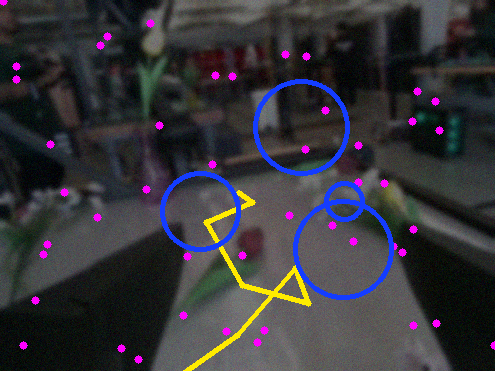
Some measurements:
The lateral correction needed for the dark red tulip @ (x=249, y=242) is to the left.
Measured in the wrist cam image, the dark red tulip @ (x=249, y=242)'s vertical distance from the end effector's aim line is 0.17m down.
